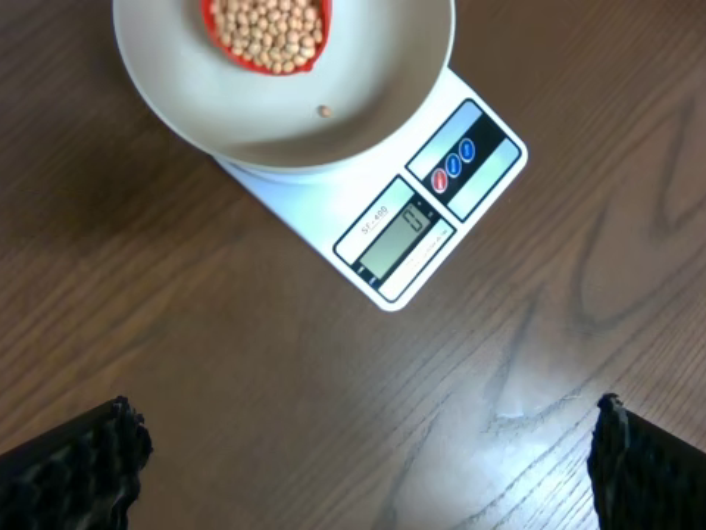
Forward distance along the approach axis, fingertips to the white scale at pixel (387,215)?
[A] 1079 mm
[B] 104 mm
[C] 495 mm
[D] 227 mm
D

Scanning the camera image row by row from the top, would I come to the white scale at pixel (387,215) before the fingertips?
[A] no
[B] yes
B

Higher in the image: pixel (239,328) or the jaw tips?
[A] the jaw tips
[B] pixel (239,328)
B

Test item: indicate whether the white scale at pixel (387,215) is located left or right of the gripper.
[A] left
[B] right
B

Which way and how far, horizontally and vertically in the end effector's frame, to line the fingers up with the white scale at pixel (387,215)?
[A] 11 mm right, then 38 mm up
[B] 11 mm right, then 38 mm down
B

